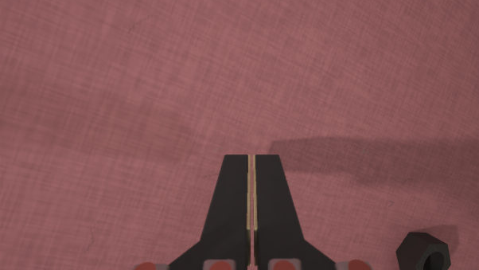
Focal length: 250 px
How much left-right adjustment before the fingers are lined up with the nut located at (419,251)? Measure in centimeters. Reply in plain English. About 9.7 cm to the right, I think.
Before grasping the spot at pixel (366,167), does the gripper need to go left? No.
In the gripper frame, what's the up/down move from the current aim to the nut located at (419,251)? Measure in centimeters. Reply in plain English. Estimate: 6.7 cm down.
What is the Euclidean distance from the gripper fingertips to the spot at pixel (461,242)? Measure in centimeters. Reply in plain English. Estimated at 17.3 cm.
Say whether the spot at pixel (470,209) is less than 27 cm from the pincer tips. Yes.
Along the gripper's pointing direction, would the spot at pixel (366,167) lie beyond a 1 cm advance? Yes.
